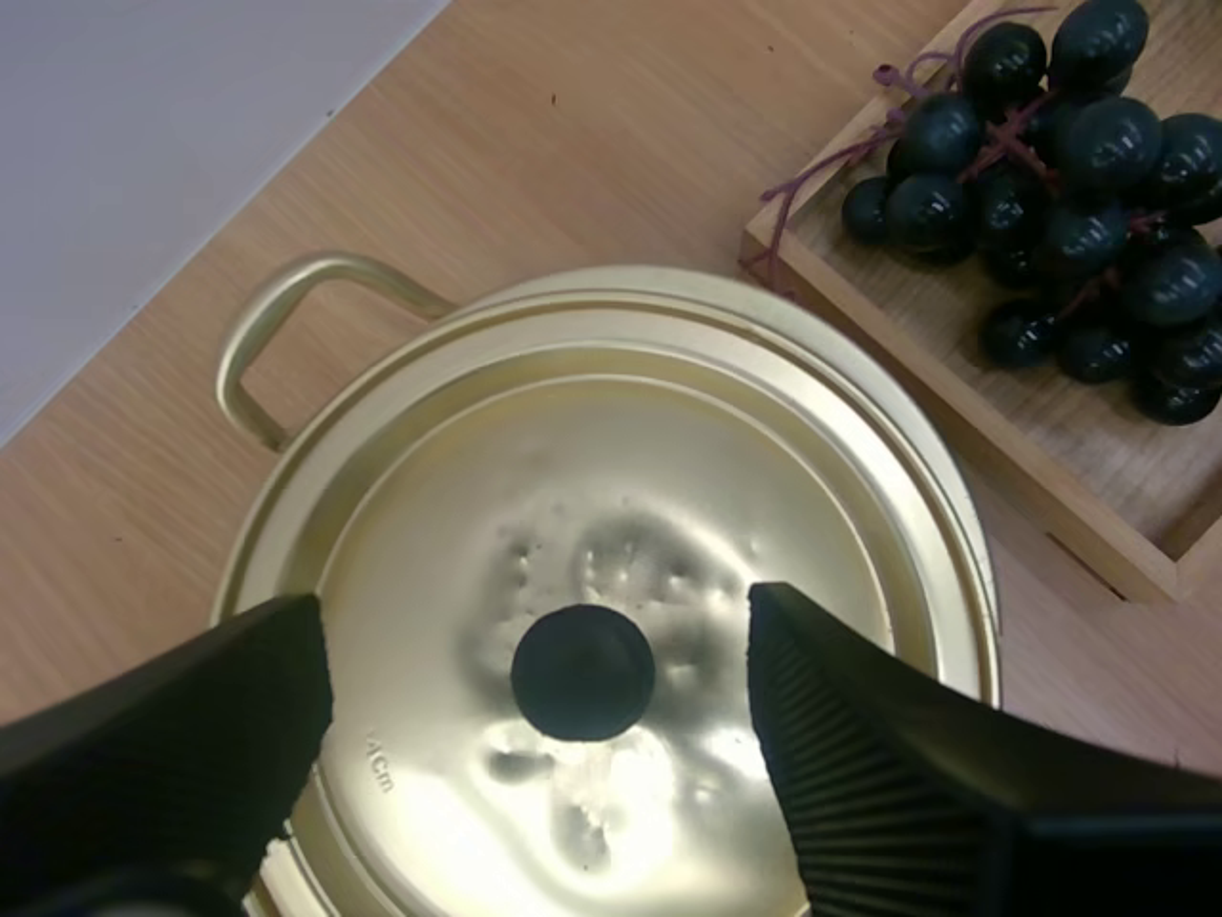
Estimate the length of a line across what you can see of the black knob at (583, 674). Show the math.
Physical size ≈ 2.5 cm
Edges: (583, 604), (583, 742)
Apparent size = 742 − 604 = 138 px
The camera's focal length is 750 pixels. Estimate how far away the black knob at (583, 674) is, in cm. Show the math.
Distance = focal length × physical size ÷ apparent size = 750 × 2.5 ÷ 138 = 13.6 cm
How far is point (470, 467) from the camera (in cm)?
17.6
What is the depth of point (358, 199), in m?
0.265
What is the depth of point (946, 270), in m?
0.234
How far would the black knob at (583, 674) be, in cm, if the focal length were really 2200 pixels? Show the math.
Distance = focal length × physical size ÷ apparent size = 2200 × 2.5 ÷ 138 = 39.9 cm
